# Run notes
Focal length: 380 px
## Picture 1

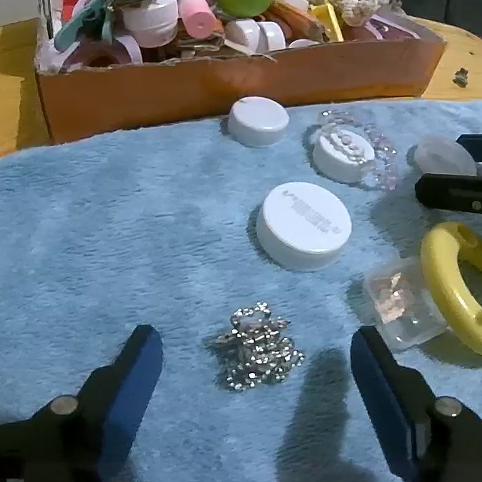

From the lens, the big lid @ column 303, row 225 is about 14.7 centimetres away.
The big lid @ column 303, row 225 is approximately 3.7 centimetres in width.
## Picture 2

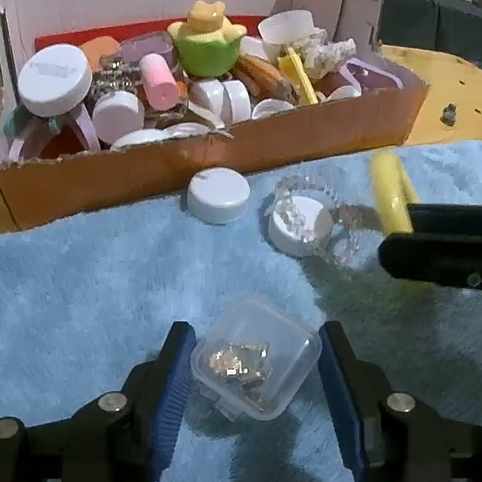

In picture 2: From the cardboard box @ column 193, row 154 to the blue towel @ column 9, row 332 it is 12.0 centimetres.
